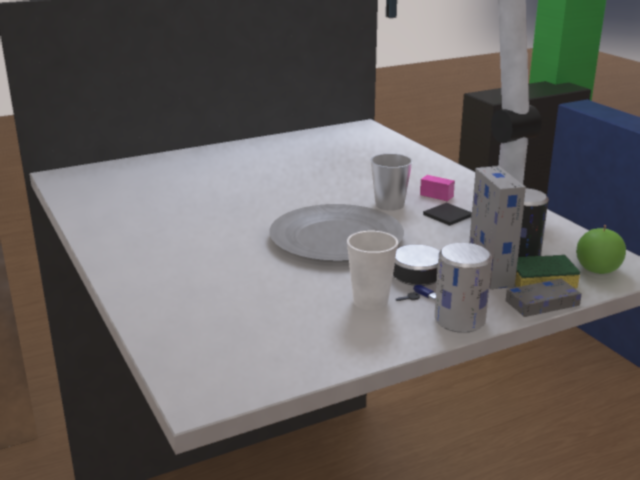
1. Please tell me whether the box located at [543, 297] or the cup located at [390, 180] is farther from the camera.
the cup
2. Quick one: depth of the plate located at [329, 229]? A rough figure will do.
about 1.5 m
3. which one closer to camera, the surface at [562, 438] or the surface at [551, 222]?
the surface at [551, 222]
